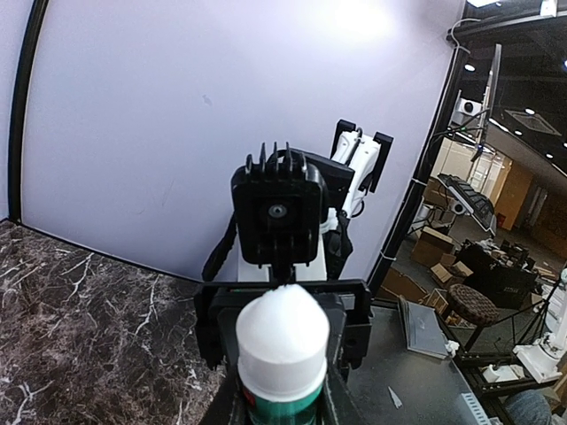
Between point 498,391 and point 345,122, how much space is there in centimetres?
69.6

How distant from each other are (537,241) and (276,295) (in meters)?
5.147

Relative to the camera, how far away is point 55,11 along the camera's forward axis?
0.488 meters

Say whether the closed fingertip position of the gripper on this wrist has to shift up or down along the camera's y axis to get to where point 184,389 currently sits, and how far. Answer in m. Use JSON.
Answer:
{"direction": "down", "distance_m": 0.213}

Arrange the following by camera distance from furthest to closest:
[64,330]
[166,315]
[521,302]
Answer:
[521,302]
[166,315]
[64,330]

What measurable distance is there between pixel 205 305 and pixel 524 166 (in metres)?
5.104

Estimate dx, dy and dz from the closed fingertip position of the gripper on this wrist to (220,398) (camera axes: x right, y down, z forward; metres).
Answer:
(-0.017, -0.005, -0.023)

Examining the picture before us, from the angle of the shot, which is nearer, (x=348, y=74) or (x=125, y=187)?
(x=348, y=74)

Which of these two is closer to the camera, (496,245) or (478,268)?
(478,268)

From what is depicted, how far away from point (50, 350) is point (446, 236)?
3.860 metres

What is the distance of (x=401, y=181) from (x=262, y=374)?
687mm

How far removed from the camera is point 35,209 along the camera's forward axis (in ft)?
2.166

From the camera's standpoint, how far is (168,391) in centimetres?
38.1

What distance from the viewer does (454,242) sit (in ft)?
10.891

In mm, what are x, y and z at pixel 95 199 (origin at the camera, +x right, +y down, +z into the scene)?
(-446, -35, 660)

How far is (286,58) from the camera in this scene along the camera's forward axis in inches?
22.49

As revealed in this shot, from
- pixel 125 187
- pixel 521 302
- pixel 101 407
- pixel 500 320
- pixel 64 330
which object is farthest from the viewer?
pixel 521 302

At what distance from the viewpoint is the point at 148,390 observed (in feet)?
1.207

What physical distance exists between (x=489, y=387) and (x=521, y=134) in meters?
4.693

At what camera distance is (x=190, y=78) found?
0.578 m

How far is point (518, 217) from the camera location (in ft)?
11.816

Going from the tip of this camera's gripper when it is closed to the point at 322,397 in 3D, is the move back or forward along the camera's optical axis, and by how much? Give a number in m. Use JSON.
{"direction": "back", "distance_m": 0.019}

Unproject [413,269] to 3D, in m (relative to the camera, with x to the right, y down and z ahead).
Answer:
(1.549, 0.632, 3.165)

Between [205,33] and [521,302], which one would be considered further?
[521,302]

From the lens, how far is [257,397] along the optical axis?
0.066m

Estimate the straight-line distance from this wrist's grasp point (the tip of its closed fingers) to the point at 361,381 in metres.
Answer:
0.518

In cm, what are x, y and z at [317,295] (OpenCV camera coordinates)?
(2.3, 4.5, 16.4)
